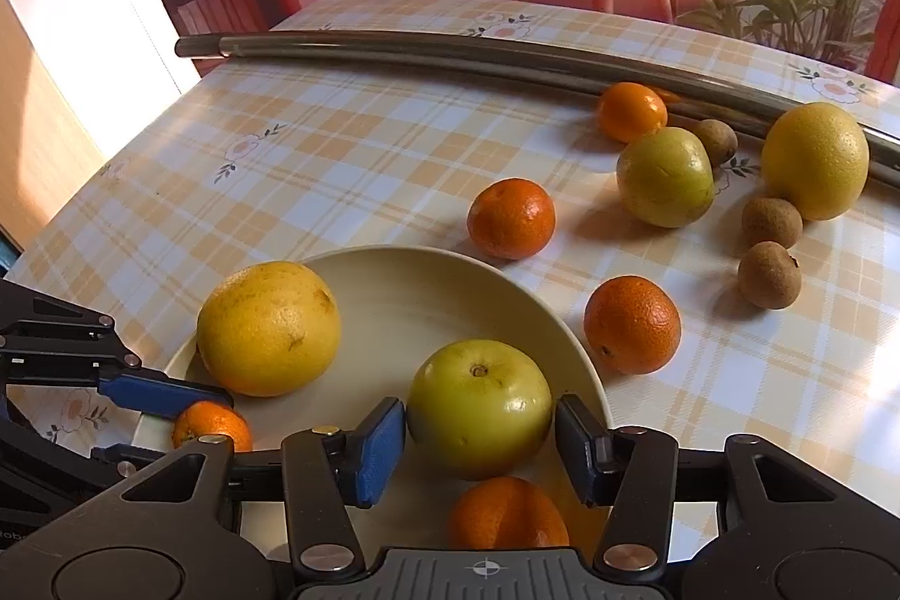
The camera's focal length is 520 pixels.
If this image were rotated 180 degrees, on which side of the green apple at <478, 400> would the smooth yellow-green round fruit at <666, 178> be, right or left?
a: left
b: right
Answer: a
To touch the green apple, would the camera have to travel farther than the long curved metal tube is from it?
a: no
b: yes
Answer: a
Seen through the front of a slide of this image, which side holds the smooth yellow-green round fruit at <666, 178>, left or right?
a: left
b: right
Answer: b
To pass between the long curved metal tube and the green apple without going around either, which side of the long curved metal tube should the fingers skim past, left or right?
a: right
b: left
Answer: a
